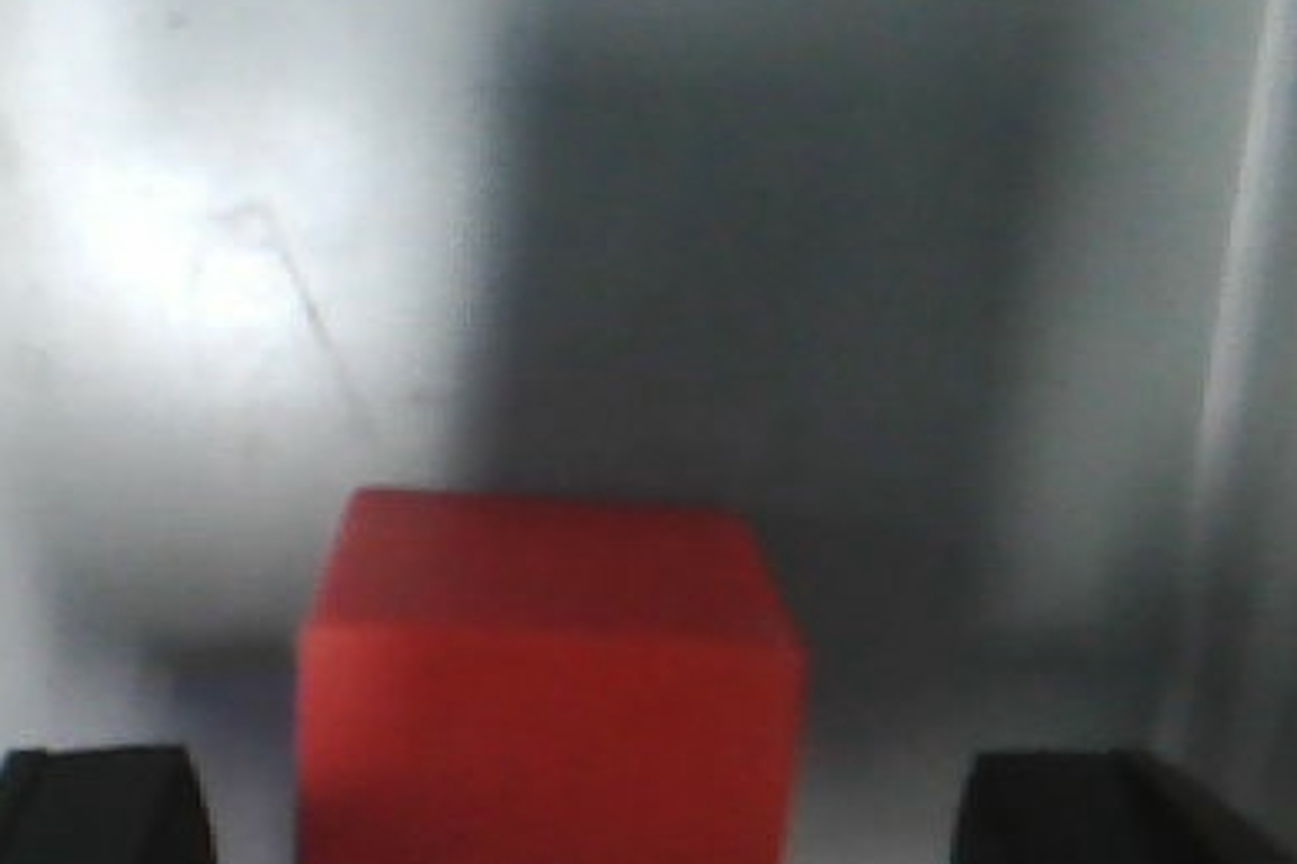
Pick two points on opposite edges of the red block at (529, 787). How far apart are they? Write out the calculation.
True size: about 3.5 cm
Endpoints: (298, 777), (788, 800)
Size in pixels = sqrt((788 - 298)^2 + (800 - 777)^2) = 491 px
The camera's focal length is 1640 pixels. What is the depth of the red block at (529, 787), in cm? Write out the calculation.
Depth = focal length * true size / size in pixels = 1640 * 3.5 / 491 = 11.7 cm
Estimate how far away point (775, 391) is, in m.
0.149
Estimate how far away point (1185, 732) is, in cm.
15.7
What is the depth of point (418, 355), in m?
0.149
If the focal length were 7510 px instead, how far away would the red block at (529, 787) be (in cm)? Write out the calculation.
Depth = focal length * true size / size in pixels = 7510 * 3.5 / 491 = 53.5 cm
